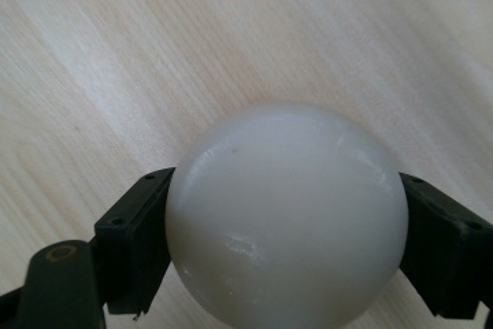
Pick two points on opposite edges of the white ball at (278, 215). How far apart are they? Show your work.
Actual size ≈ 6.2 cm
Edges: (166, 215), (407, 215)
Size in pixels = 407 - 166 = 241 px
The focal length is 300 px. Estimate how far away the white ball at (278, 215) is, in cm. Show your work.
Distance = focal length · actual size / size in pixels = 300 · 6.2 / 241 = 7.7 cm
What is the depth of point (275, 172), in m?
0.070
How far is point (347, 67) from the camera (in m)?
0.109
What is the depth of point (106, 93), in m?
0.115
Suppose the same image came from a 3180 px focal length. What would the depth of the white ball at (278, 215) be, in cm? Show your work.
Distance = focal length · actual size / size in pixels = 3180 · 6.2 / 241 = 81.8 cm
